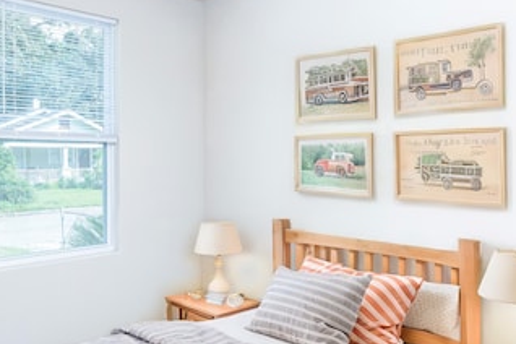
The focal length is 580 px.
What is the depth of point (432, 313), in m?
2.777
